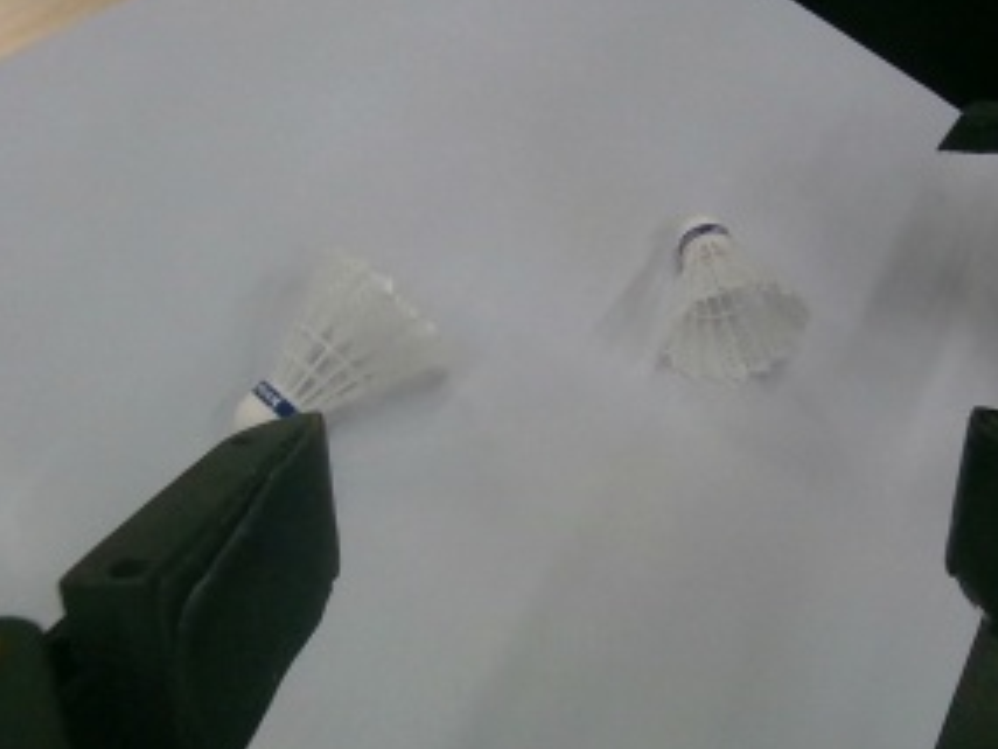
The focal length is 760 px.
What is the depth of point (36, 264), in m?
0.298
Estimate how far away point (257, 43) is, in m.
0.370
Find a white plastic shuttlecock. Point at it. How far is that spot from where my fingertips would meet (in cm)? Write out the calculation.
Where the fingertips would meet: pixel (632, 453), depth ~ 11.4 cm
White plastic shuttlecock: pixel (740, 316), depth ~ 35.6 cm
Forward = object depth - fingertip depth = 35.6 - 11.4 = 24.2 cm
Right of the fingertips ~ 7.1 cm
Down from the fingertips ~ -4.8 cm
Total distance = sqrt(forward**2 + right**2 + down**2) = sqrt(24.2**2 + 7.1**2 + (-4.8)**2) = 25.7 cm
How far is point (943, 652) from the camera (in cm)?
32.7
